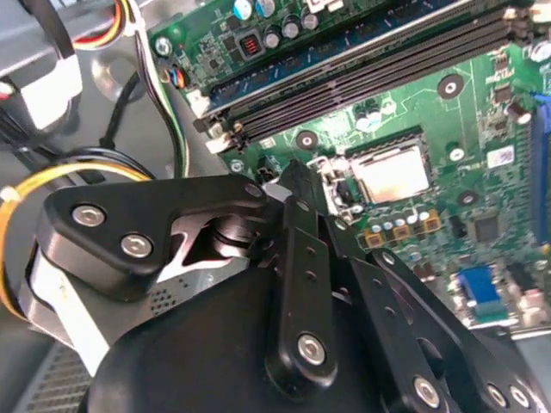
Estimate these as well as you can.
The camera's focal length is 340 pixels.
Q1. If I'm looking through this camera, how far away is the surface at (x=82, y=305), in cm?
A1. The surface at (x=82, y=305) sits about 6.8cm away.

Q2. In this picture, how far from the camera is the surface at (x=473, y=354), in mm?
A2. Looks like 89mm.

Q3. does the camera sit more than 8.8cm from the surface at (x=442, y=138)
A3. Yes

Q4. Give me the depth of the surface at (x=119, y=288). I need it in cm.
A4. It's about 7.1cm away.

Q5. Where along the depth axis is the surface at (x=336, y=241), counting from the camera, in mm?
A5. 117mm, roughly.

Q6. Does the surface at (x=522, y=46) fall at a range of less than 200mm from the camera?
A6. Yes

